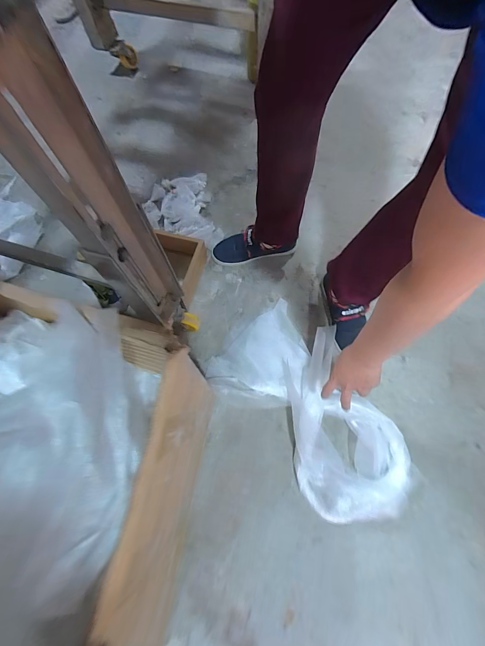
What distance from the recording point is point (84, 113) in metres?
0.33

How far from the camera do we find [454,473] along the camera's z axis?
681 mm

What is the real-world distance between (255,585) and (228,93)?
59.99 inches

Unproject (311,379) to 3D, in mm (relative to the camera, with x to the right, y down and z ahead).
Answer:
(160, 132, 698)

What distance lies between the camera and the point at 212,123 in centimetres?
111.4

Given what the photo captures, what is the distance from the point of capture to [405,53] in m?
1.22

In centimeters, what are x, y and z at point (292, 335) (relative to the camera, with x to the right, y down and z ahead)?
(12.8, 3.2, 77.5)

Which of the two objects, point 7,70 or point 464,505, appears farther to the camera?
point 464,505

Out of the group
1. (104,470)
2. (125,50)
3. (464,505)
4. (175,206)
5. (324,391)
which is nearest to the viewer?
(104,470)

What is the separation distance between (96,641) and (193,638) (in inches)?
18.54

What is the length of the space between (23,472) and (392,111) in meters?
1.42

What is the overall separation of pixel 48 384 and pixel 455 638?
0.86 metres

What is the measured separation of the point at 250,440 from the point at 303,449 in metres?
0.13

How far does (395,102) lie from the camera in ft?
3.70

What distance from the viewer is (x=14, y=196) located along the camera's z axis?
3.130 ft

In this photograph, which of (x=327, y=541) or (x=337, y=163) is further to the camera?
(x=337, y=163)

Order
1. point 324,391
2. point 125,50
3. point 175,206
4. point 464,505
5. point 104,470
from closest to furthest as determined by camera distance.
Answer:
1. point 104,470
2. point 324,391
3. point 464,505
4. point 175,206
5. point 125,50

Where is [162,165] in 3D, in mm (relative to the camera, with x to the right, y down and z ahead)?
(-275, -542, 1039)

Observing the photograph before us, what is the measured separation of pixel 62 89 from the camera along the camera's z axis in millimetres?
315

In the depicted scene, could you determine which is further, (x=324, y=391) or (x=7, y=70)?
(x=324, y=391)

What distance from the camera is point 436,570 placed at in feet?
2.05

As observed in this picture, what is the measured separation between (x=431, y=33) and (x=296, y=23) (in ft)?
4.27

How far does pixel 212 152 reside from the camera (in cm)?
105.4
